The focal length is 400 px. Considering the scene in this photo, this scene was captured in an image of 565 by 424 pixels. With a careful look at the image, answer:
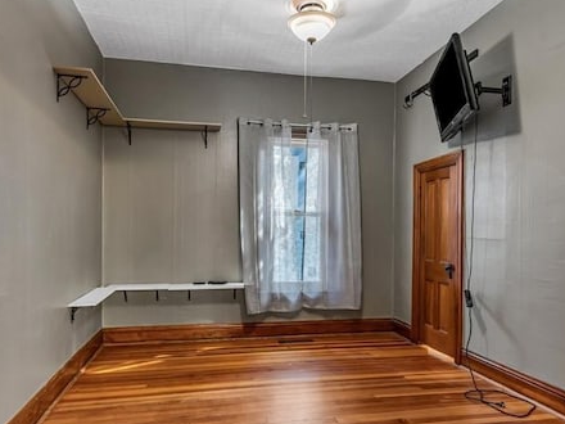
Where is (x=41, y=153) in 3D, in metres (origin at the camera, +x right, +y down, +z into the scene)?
(-1.52, -0.37, 2.54)

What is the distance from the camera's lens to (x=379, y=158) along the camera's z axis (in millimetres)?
4810

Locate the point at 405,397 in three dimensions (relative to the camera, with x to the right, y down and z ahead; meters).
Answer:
(0.88, 1.34, 2.84)

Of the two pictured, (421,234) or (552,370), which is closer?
(552,370)

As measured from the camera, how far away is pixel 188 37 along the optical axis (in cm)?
378

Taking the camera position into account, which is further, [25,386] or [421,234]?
[421,234]

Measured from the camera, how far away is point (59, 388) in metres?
2.79

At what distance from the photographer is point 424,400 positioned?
2795 mm

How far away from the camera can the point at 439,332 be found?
3878 mm

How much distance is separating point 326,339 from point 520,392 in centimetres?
196

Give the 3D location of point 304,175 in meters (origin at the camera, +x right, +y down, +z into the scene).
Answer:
(0.25, -0.41, 4.52)

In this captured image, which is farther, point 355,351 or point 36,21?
point 355,351

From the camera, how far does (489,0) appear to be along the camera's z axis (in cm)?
316

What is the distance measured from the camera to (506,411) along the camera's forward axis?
261 cm

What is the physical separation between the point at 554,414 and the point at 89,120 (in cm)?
425

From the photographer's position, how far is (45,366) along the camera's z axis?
101 inches

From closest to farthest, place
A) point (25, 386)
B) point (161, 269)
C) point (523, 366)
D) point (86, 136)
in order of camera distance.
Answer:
point (25, 386) < point (523, 366) < point (86, 136) < point (161, 269)

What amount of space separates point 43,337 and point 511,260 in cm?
330

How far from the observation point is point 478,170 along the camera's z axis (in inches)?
133

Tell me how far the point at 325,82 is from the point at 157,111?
6.35ft

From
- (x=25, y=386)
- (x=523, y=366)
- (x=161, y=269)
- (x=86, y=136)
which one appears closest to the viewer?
(x=25, y=386)

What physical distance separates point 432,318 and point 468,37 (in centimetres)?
265

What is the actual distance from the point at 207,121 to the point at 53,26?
6.09ft
